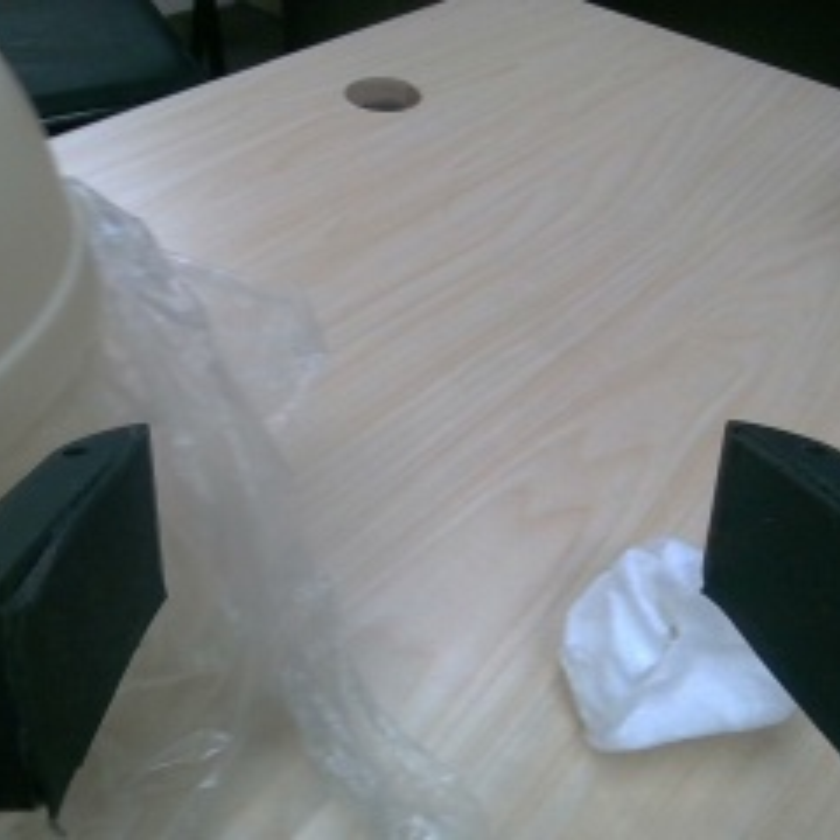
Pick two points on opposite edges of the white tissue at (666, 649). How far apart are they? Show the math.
Real size ≈ 5.3 cm
Edges: (634, 551), (696, 737)
Apparent size = √((696 − 634)² + (737 − 551)²) = 196 px
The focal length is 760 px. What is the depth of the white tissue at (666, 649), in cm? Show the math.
Depth = focal length × real size ÷ apparent size = 760 × 5.3 ÷ 196 = 20.6 cm
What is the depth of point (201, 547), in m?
0.17
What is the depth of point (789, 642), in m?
0.08
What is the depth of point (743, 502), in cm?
9.1
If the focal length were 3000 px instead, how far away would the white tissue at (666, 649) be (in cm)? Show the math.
Depth = focal length × real size ÷ apparent size = 3000 × 5.3 ÷ 196 = 81.1 cm
